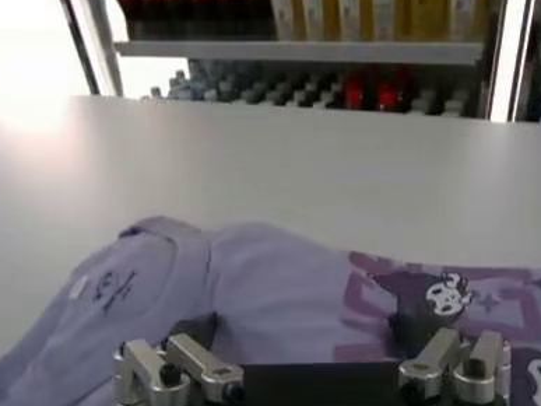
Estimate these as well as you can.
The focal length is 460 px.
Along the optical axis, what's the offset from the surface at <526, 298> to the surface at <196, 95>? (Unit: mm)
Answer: approx. 1021 mm
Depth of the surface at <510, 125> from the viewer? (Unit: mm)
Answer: approx. 377 mm
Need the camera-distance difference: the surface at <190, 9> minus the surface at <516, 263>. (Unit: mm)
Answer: approx. 858 mm
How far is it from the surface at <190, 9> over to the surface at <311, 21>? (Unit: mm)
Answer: approx. 308 mm
